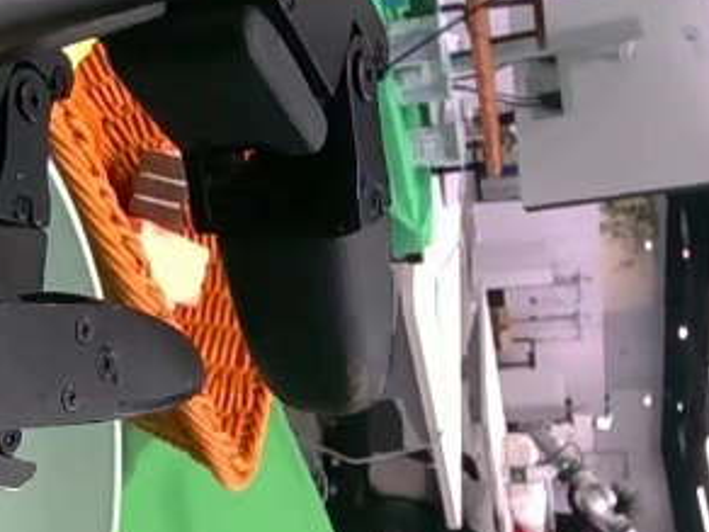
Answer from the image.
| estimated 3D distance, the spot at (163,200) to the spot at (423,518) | 67 inches |
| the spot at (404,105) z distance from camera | 43 inches |
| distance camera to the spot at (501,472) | 117 inches |
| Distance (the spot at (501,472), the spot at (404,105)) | 82 inches |
